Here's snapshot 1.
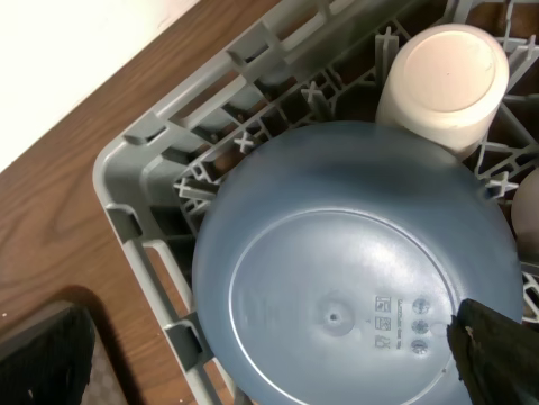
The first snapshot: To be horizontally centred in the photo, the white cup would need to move left.
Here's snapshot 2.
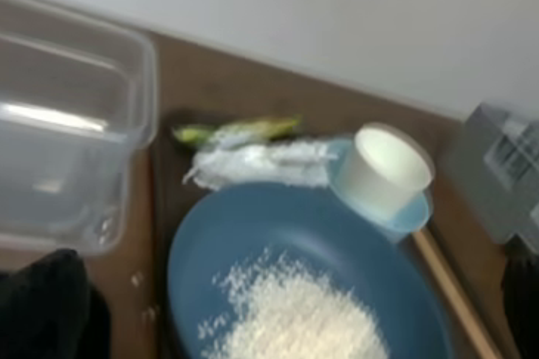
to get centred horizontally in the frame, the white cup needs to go left.
